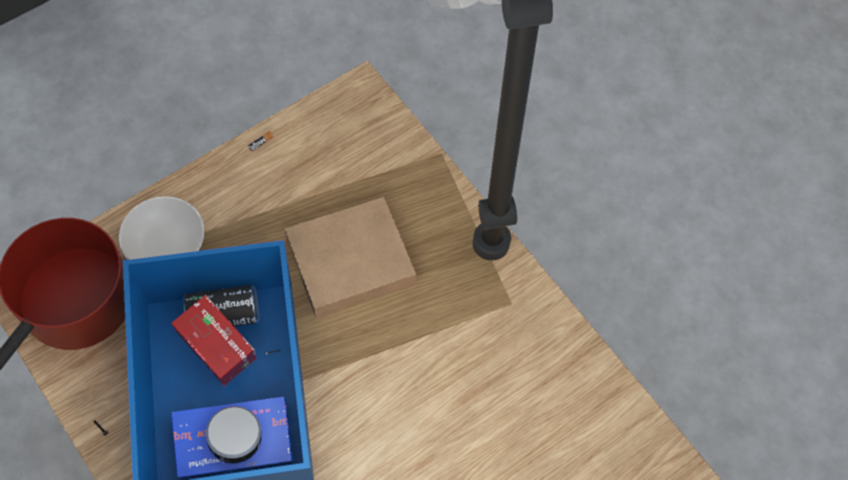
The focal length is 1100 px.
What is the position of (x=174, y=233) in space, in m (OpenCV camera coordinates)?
(-0.449, -0.012, 1.984)

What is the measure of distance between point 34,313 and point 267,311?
40.2 cm

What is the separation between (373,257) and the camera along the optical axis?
1.931 metres

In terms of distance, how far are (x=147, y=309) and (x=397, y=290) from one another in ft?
1.430

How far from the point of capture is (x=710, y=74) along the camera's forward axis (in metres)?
2.943

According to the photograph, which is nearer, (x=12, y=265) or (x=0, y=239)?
(x=12, y=265)

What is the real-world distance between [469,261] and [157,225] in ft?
1.861

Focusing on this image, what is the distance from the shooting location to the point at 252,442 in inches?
67.07

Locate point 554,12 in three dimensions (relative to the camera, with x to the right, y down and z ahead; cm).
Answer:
(35.7, -62.2, 301.3)

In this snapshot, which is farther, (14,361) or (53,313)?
(14,361)

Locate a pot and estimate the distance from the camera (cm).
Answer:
(62, 285), 193.4 cm

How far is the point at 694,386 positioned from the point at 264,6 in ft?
4.929

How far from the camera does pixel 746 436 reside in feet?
8.243

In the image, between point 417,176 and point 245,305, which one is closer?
point 245,305

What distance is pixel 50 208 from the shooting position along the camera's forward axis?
2700 mm

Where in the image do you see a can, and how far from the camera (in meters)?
[233, 434], 1.707 meters

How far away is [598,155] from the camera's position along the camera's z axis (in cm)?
282.1

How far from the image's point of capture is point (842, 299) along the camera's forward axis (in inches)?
105.12

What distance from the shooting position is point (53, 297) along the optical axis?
75.73 inches
